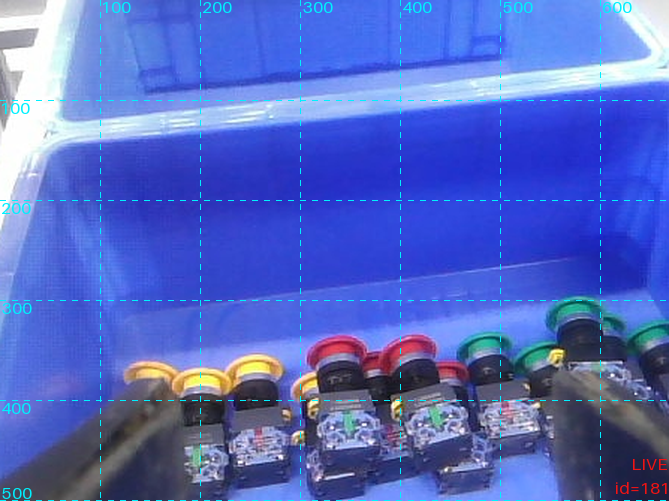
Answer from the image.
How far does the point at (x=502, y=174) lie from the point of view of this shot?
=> About 508 mm.
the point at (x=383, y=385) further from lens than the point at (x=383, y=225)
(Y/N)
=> N.
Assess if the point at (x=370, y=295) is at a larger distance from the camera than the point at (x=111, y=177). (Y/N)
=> Y.
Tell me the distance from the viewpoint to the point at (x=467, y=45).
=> About 785 mm.
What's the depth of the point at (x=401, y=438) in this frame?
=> About 431 mm.
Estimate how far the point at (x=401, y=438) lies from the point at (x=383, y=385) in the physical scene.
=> About 36 mm.
